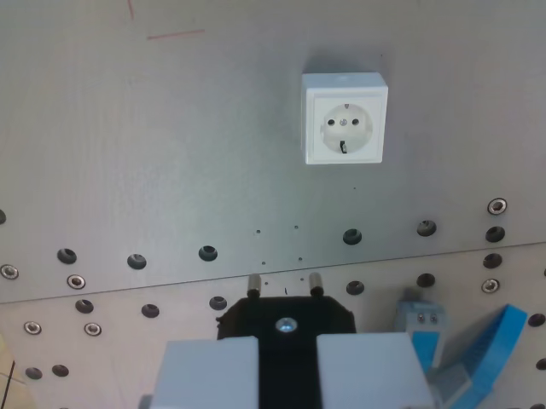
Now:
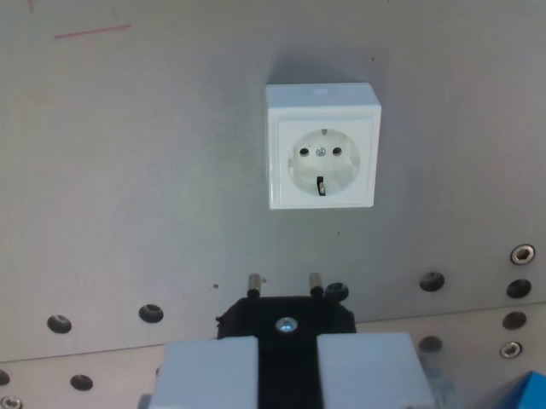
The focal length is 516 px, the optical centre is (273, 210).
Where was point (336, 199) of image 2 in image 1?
[354, 156]
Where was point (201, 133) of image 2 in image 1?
[253, 110]
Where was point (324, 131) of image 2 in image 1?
[346, 105]
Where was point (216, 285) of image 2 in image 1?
[258, 231]
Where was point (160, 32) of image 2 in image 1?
[226, 35]
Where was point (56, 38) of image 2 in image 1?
[150, 39]
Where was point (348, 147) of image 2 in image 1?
[363, 118]
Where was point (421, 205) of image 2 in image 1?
[418, 166]
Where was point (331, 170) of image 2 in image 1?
[351, 136]
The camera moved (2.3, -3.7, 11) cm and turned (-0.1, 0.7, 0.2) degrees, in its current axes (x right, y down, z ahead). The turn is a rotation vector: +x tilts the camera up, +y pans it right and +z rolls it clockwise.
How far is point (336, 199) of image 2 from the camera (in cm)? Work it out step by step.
Same point in image 1: (354, 156)
Lens distortion: small
With the camera's turn undone = (354, 156) rotated by (0.1, -0.7, -0.2) degrees = (347, 155)
Disparity in y = 155 − 199 = -44 px
Pixels from centre = 155 − 210 = -55 px
Depth = (focal length × move down − pixels from centre × move ahead) / disparity = (516 × (-3.7) − (-55) × 11) / (-44) = (-1909.2 − (-605)) / (-44) = -1304.2 / (-44) = 29.6 cm
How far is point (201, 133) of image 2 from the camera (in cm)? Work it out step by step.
Same point in image 1: (253, 110)
Lens distortion: small
With the camera's turn undone = (253, 110) rotated by (0.1, -0.7, -0.2) degrees = (246, 109)
Disparity in x = 246 − 201 = 45 px
Pixels from centre = 246 − 273 = -27 px
Depth = (focal length × move right − pixels from centre × move ahead) / disparity = (516 × 2.3 − (-27) × 11) / 45 = (1186.8 − (-297)) / 45 = 1483.8 / 45 = 33.0 cm
